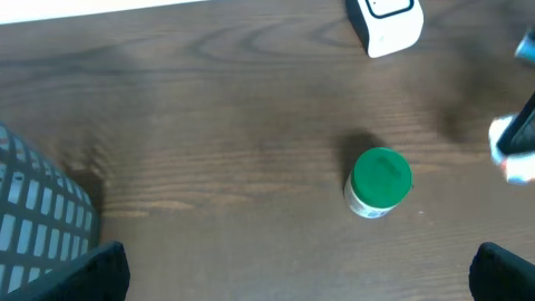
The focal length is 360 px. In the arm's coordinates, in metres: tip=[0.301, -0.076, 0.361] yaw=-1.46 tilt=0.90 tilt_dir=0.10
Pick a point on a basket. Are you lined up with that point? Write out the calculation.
Basket: at (18, 219)
Spot straight below the gripper: (287, 295)
Gap right in the picture ≈ -0.219 m
Gap up in the picture ≈ 0.049 m
Picture right, in the arm's axes = (cos(yaw), sin(yaw)) = (cos(-1.46), sin(-1.46)) = (0.111, -0.994)
Picture up, in the arm's axes = (-sin(yaw), cos(yaw)) = (0.994, 0.111)
Move = gap right · picture right + gap up · picture up = -0.219 · (0.111, -0.994) + 0.049 · (0.994, 0.111) = (0.024, 0.223) m
Goal = tip + move = (0.301, -0.076) + (0.024, 0.223) = (0.325, 0.147) m
Length of the move = √(0.024² + 0.223²) = 0.224 m
Lined up (within 0.02 m)? 0.224 ≥ 0.02, so no
